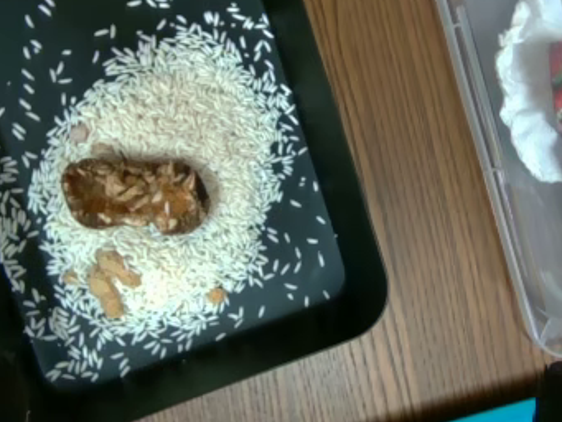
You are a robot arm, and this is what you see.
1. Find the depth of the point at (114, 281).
Maybe 27.4 cm.
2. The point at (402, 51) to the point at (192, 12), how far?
Approximately 11.9 cm.
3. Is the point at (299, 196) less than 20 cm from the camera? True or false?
false
